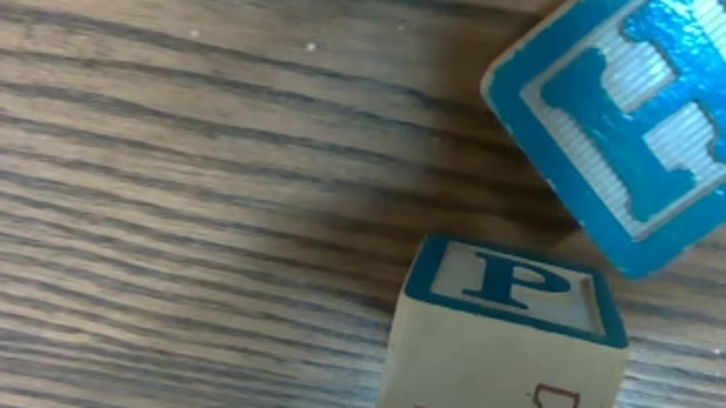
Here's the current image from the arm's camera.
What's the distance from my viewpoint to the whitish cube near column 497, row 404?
approx. 0.083 metres
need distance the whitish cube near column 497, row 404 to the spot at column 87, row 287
approx. 0.080 metres
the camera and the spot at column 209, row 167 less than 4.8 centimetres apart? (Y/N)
N
